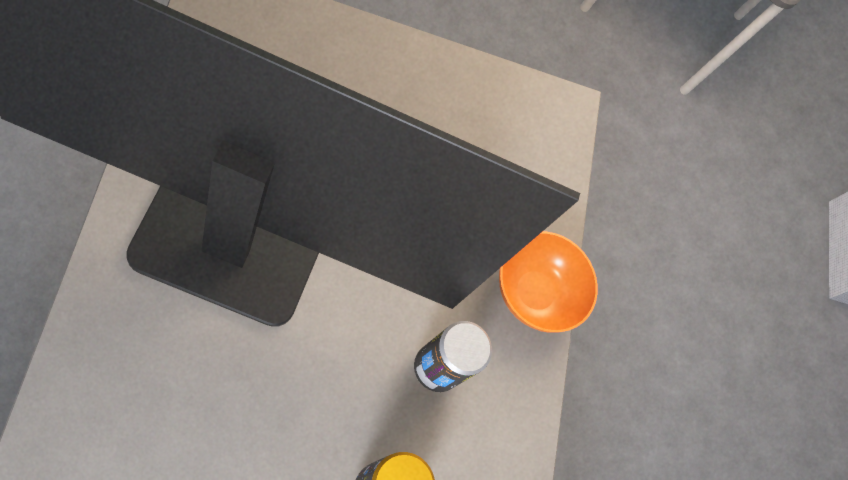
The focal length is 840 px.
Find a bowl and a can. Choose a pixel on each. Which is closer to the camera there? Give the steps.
Bowl: at (549, 284), depth ≈ 119.7 cm
Can: at (453, 356), depth ≈ 99.3 cm
Compare the depths: 99.3 < 119.7
Closer: can
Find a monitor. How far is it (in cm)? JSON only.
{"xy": [260, 127], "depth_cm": 79.0}
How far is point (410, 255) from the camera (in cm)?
93.9
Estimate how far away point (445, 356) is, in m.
0.991
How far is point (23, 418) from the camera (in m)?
0.954
